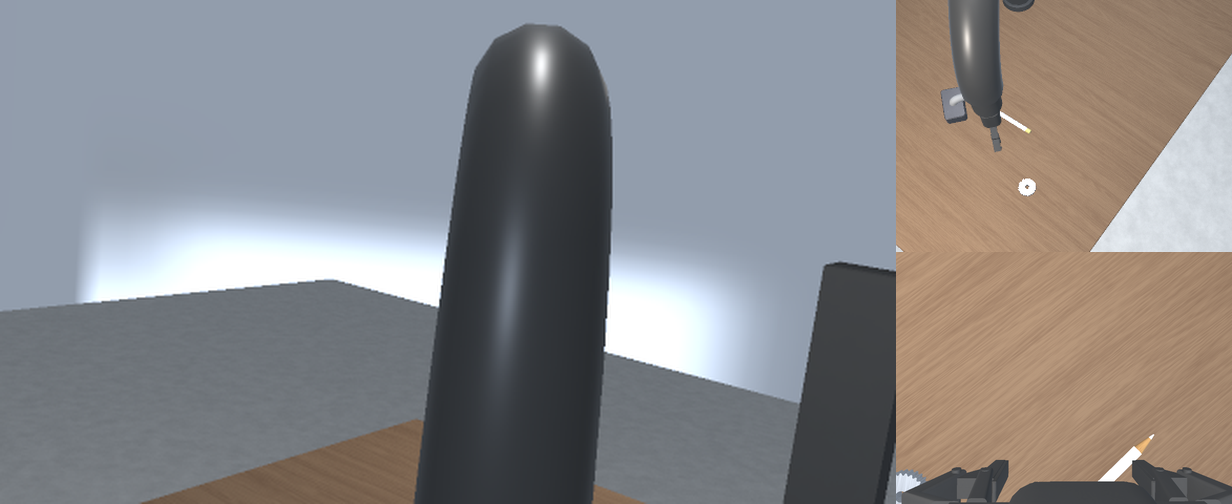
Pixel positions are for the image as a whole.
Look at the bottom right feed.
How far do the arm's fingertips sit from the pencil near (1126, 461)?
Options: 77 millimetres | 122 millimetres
77 millimetres
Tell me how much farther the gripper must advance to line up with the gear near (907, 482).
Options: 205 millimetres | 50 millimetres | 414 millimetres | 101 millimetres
50 millimetres
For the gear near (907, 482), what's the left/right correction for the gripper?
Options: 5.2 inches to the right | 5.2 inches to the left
5.2 inches to the left
